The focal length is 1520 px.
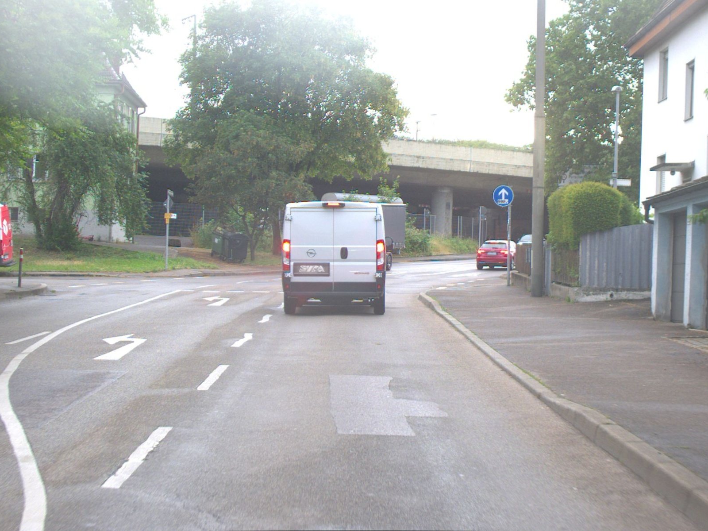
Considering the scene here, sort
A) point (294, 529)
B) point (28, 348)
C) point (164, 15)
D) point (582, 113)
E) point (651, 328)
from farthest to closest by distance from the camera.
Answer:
point (582, 113) > point (164, 15) > point (651, 328) > point (28, 348) > point (294, 529)

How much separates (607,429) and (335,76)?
6444cm

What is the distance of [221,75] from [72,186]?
14.6m

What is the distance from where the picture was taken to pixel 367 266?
2896cm

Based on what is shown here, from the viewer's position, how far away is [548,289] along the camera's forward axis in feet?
119

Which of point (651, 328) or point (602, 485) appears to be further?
point (651, 328)

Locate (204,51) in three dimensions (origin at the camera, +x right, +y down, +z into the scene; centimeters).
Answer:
(-745, -1058, 7527)

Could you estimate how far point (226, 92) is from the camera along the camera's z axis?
7570 centimetres

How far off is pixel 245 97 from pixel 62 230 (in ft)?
44.5

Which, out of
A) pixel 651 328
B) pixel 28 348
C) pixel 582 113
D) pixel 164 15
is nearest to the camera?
pixel 28 348

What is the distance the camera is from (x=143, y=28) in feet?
100

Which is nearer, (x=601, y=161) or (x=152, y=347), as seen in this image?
(x=152, y=347)

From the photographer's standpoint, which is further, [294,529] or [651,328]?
[651,328]

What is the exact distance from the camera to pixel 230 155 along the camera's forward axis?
7166cm

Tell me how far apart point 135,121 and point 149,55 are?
146ft

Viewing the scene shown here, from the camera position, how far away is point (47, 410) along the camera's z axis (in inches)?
518

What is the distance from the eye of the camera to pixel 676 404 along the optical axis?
13620mm

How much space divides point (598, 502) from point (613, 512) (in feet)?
0.86

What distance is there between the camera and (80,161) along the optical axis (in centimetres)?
6233

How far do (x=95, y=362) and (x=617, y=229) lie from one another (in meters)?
16.4

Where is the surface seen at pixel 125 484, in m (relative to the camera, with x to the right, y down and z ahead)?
(-1.41, 1.34, 9.32)

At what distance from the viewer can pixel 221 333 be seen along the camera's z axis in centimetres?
2360

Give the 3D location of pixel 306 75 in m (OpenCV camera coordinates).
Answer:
(-2.30, -9.14, 73.56)
